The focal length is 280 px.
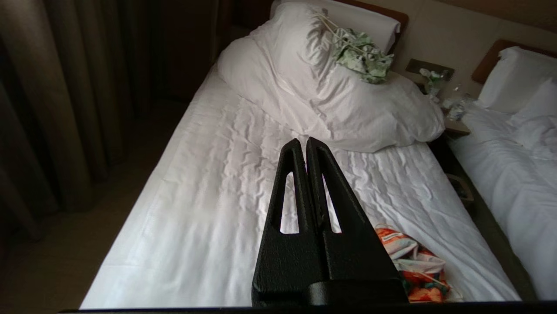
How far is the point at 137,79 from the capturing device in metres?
1.757

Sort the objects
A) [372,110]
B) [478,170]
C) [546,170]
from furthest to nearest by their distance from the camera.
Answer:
[478,170] → [546,170] → [372,110]

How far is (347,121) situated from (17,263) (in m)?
1.450

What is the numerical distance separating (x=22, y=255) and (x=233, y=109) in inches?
41.58

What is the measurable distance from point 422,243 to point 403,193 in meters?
0.225

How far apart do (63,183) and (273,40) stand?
1.051 m

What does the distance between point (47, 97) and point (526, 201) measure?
1.998 metres

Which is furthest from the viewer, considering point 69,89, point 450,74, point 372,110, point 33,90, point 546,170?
point 450,74

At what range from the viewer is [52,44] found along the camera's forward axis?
774 millimetres

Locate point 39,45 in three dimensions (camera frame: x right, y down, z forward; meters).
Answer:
(-0.635, -0.303, 0.740)

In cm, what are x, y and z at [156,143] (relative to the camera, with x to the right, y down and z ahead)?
(-79.1, -10.7, 182.6)

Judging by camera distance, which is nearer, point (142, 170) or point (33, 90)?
point (33, 90)

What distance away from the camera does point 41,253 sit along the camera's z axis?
116.8 cm

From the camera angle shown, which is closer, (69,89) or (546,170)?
(69,89)

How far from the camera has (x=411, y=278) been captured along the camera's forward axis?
72.9 cm

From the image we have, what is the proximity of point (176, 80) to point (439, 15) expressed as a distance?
6.082ft

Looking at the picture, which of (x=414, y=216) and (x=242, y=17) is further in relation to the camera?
(x=242, y=17)

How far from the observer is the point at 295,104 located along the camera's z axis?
119.9 centimetres

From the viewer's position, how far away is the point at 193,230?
76.0 cm

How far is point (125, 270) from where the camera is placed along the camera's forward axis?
2.094ft

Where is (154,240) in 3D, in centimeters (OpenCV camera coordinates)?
(-31.5, 20.5, 70.9)

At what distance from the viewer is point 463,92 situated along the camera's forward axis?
207.2 centimetres

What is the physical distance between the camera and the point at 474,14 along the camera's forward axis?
1.761 metres
